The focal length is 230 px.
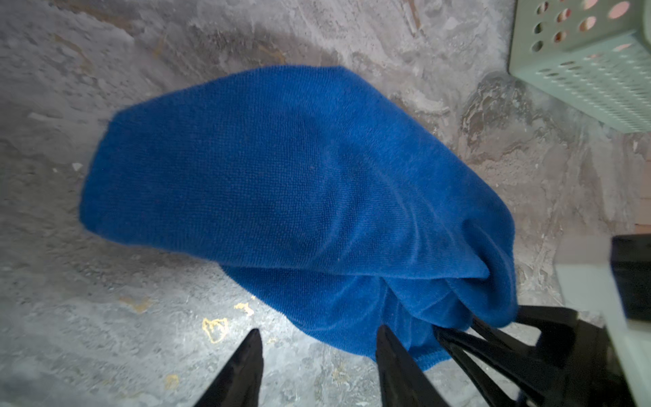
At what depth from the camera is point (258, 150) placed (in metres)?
0.114

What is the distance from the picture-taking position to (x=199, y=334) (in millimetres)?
131

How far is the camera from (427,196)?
174 millimetres

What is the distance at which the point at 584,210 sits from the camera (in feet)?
1.067

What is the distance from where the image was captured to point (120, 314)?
0.377 feet

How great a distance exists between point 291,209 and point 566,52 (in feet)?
0.824

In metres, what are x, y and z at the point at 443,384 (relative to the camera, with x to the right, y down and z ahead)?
(0.126, 0.165, 0.230)

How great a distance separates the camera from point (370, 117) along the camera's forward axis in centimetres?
14.1

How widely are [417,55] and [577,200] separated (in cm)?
32.7

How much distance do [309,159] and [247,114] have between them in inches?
1.47

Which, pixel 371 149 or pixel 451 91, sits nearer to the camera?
pixel 371 149

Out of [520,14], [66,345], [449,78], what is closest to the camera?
[66,345]

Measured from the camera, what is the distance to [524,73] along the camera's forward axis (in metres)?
0.215

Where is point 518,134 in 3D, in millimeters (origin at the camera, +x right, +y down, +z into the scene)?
(211, -74, 241)

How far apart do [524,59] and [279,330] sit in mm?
300

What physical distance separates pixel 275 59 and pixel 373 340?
0.185 metres

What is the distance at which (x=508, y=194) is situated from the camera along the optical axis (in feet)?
0.801

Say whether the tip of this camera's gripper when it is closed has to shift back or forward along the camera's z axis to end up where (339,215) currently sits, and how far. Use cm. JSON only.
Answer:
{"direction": "forward", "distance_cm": 3.0}

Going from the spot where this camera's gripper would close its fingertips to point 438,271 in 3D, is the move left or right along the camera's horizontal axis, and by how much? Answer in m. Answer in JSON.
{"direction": "right", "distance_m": 0.080}

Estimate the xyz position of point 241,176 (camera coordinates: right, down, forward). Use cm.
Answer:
(-3.7, -1.5, 11.0)

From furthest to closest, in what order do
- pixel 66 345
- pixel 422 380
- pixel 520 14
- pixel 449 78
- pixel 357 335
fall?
pixel 520 14
pixel 449 78
pixel 357 335
pixel 66 345
pixel 422 380

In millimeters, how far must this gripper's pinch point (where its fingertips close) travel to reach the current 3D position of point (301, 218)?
52

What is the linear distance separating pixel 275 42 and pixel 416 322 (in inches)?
8.46

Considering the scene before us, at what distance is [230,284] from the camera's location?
0.445 feet

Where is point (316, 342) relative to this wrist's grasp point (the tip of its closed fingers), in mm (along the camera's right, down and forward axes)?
(-1, 38, 70)

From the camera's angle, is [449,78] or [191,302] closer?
[191,302]

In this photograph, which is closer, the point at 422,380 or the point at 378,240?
the point at 422,380
